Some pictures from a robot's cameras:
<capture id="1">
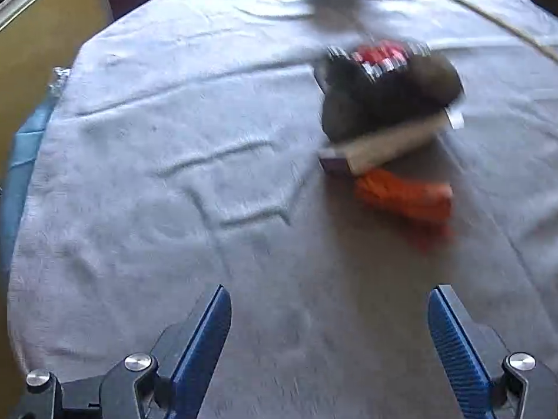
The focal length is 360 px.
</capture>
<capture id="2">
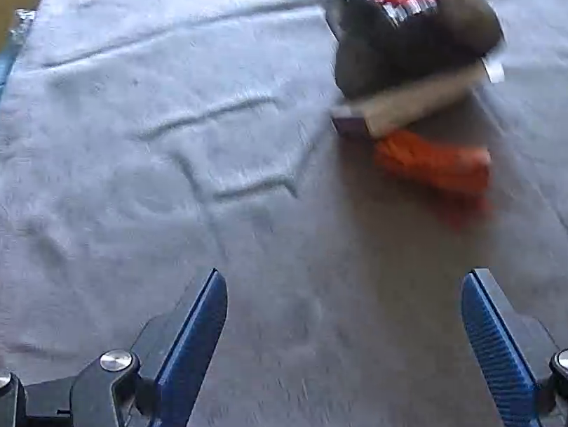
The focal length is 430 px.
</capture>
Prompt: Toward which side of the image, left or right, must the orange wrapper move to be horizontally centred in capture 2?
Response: left

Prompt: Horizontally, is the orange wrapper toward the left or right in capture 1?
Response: right

